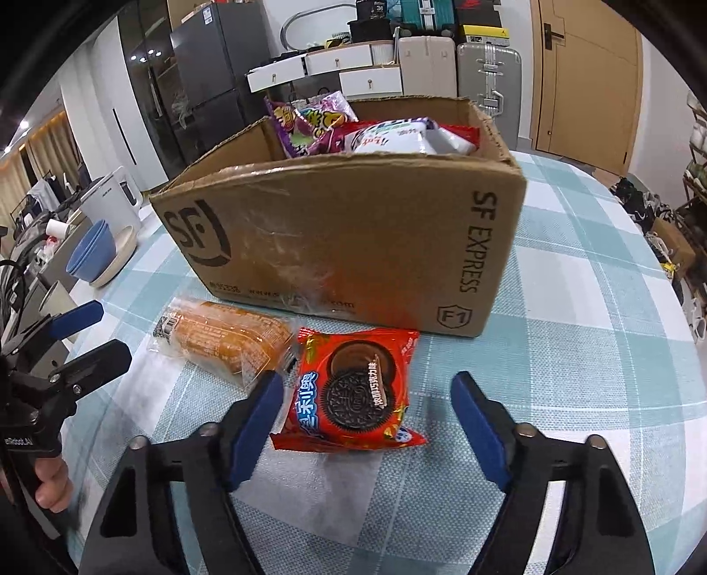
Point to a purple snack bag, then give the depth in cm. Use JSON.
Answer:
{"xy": [309, 124], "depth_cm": 17.3}

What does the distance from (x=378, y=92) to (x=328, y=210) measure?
2039 millimetres

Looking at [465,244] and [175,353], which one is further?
[175,353]

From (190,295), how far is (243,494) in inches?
7.81

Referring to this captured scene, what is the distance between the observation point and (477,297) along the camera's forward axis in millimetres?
133

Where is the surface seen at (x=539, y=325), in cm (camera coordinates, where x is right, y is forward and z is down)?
(12.4, 16.5, 1.4)

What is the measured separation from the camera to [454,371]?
15.5 centimetres

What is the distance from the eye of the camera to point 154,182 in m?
2.676

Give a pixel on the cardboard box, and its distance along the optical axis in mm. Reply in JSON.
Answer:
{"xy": [354, 239], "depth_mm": 123}

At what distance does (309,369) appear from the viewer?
0.430ft

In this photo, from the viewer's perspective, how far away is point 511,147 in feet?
5.001

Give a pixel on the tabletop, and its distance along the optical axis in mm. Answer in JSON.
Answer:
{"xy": [575, 354], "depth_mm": 145}

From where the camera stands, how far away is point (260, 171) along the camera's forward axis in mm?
104

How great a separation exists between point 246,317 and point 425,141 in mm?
147

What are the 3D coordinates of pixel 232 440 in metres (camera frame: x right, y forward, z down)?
(-0.040, 0.067, 0.040)

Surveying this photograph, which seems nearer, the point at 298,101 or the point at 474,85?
the point at 474,85

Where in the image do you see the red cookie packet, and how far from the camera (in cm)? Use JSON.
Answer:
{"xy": [354, 392], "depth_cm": 12.5}

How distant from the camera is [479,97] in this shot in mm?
1367

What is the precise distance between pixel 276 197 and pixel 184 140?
3.493 meters

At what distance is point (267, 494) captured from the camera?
0.386 ft
